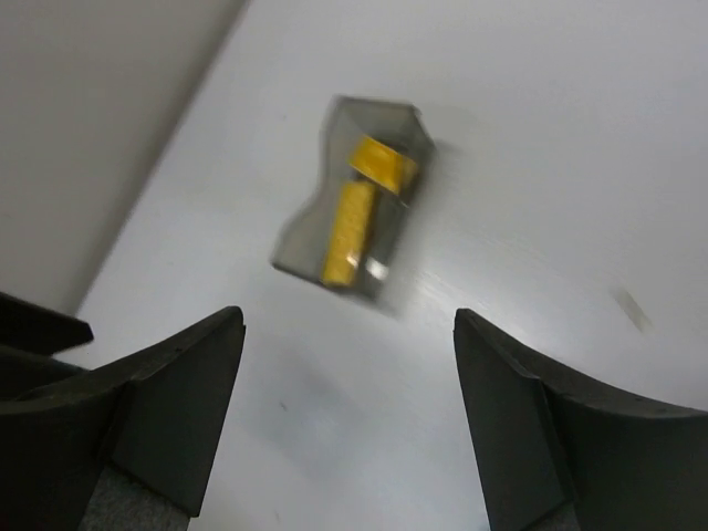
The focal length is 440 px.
distance camera the spot at pixel (377, 194)
Answer: 385 millimeters
Of the spot at pixel (639, 76) and the spot at pixel (582, 426), which has the smaller depth?
Answer: The spot at pixel (582, 426)
Is the separation between the spot at pixel (273, 70) and the camera under 600 millimeters? Answer yes or no.
Answer: Yes
Am I right that the spot at pixel (435, 474) is closer to the camera than the spot at pixel (323, 398), or not? Answer yes or no.
Answer: Yes
How far away does the spot at pixel (228, 322) sit from the point where this was shot?
Answer: 135 millimeters
how far apart the spot at pixel (377, 194) and the spot at pixel (582, 426)
Answer: 335 millimeters
